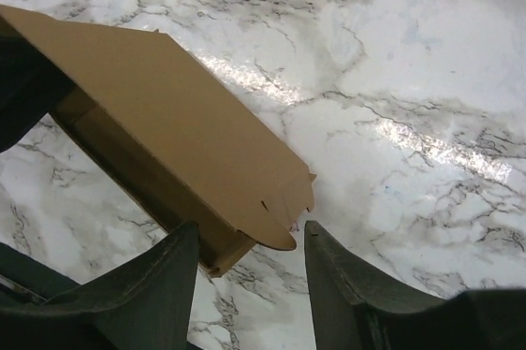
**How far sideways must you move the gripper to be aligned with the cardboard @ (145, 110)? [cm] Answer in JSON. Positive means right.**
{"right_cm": -4.2}

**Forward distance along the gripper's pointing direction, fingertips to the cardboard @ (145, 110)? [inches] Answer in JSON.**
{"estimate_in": 1.4}

